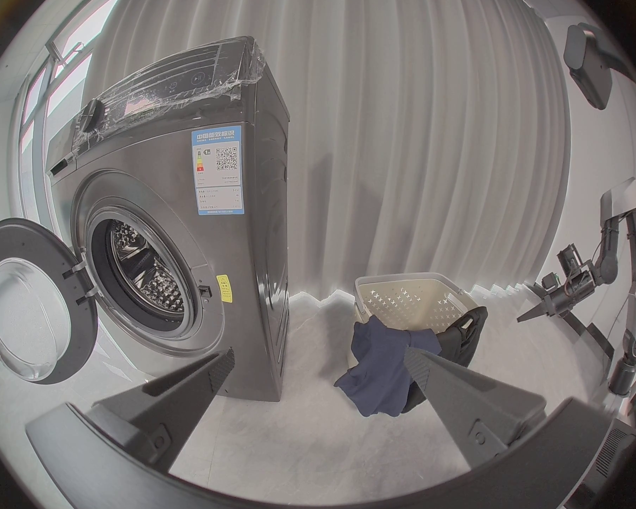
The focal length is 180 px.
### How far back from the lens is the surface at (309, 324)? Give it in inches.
About 32.8in.

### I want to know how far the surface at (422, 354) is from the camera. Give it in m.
About 0.079m.

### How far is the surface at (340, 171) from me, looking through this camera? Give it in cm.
About 70.6cm.

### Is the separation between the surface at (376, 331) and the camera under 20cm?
No.

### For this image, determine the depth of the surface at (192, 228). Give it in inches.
About 8.9in.

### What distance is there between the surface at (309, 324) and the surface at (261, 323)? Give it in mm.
About 568mm.

